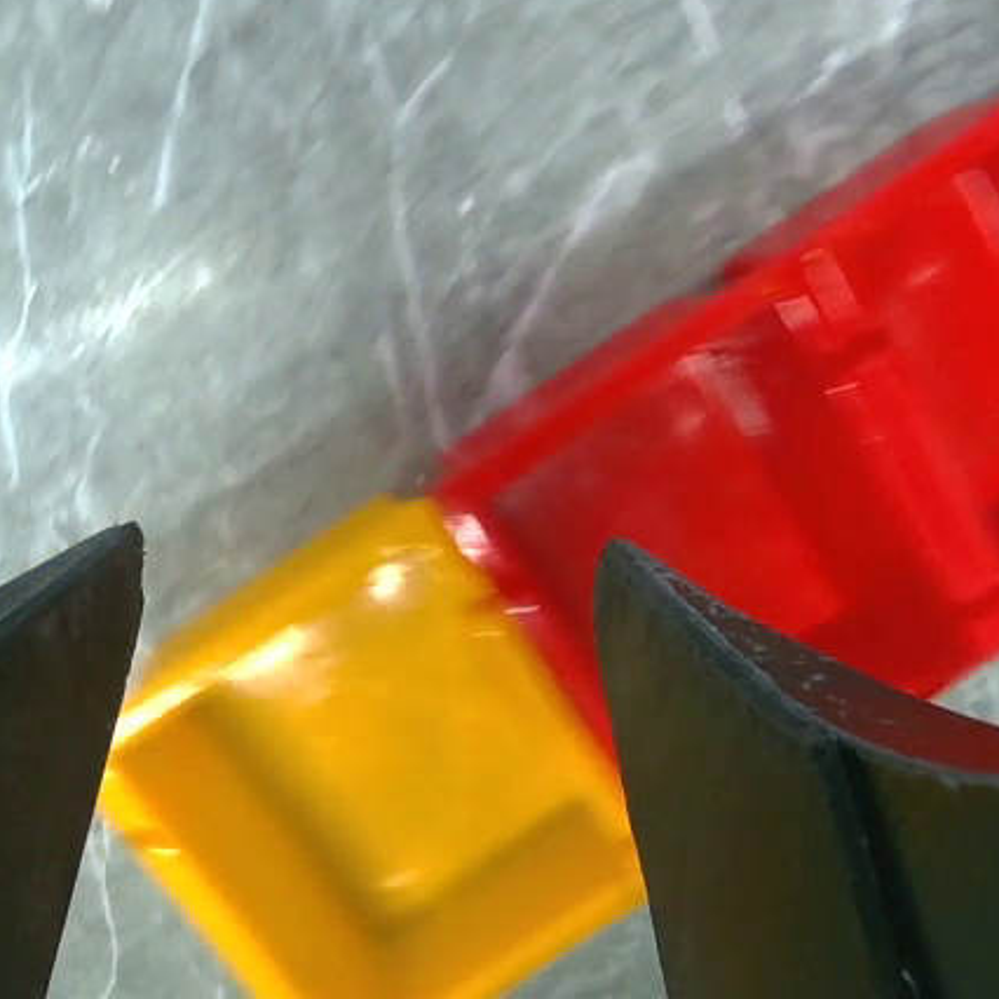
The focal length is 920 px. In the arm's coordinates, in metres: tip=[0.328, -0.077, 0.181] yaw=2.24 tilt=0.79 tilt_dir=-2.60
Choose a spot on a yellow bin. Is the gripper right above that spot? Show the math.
Yellow bin: pixel (355, 777)
Where the gripper would land: (328, 444)
Offset right in the image: about 0.011 m
Offset up in the image: about -0.122 m
Image right, in the arm's axes = (cos(yaw), sin(yaw)) = (cos(2.24), sin(2.24)) = (-0.620, 0.784)
Image up, in the arm's axes = (-sin(yaw), cos(yaw)) = (-0.784, -0.620)
Move = offset right * image right + offset up * image up = 0.011 * (-0.620, 0.784) + (-0.122) * (-0.784, -0.620) = (0.089, 0.084) m
Goal = tip + move = (0.328, -0.077) + (0.089, 0.084) = (0.417, 0.007) m
Length of the move = sqrt(0.089^2 + 0.084^2) = 0.122 m
Lined up (within 0.02 m)? 0.122 >= 0.02, so no
